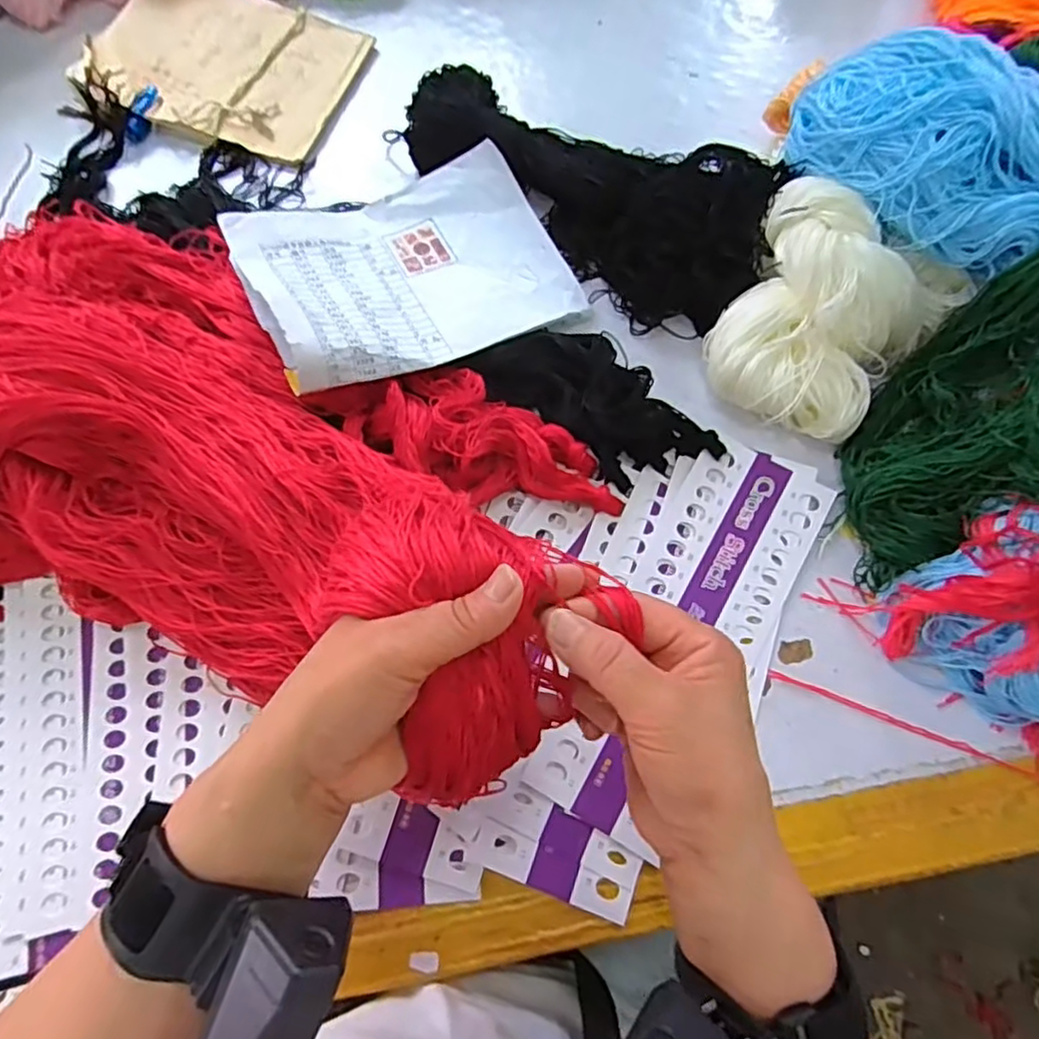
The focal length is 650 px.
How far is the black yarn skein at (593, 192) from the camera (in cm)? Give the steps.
Opposite edges: (404, 137), (768, 248)
Physical span ≈ 27.3 cm
Span in the image = √((768 − 404)² + (248 − 137)²) = 381 px
Distance = focal length × physical span ÷ span in the image = 650 × 27.3 ÷ 381 = 46.6 cm
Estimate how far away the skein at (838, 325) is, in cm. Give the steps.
Opposite edges: (869, 205), (723, 399)
Physical span ≈ 15.1 cm
Span in the image = √((869 − 723)² + (399 − 205)²) = 243 px
Distance = focal length × physical span ÷ span in the image = 650 × 15.1 ÷ 243 = 40.4 cm
